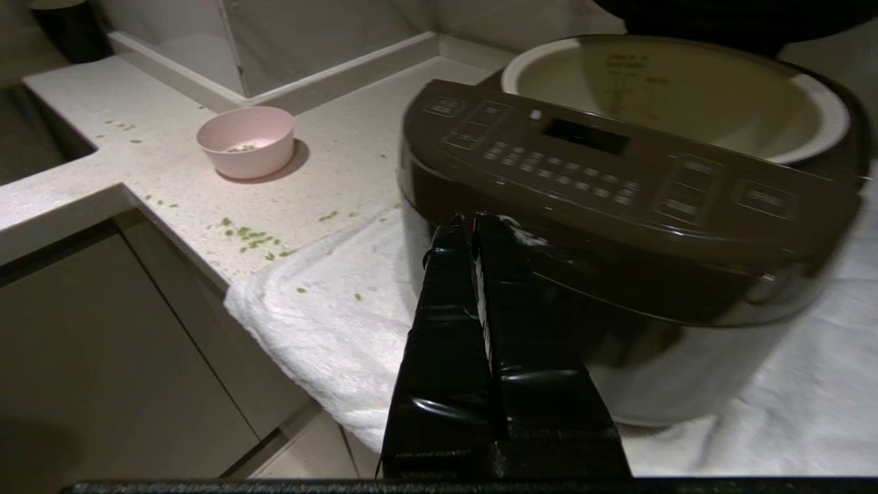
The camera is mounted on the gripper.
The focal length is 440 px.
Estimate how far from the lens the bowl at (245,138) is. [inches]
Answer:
23.9 in
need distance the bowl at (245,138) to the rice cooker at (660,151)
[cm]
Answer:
55.6 cm
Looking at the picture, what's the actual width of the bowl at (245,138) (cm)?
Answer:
12.1 cm
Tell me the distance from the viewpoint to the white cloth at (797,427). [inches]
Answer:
11.9 in
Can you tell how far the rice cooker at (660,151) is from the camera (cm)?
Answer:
21.8 cm
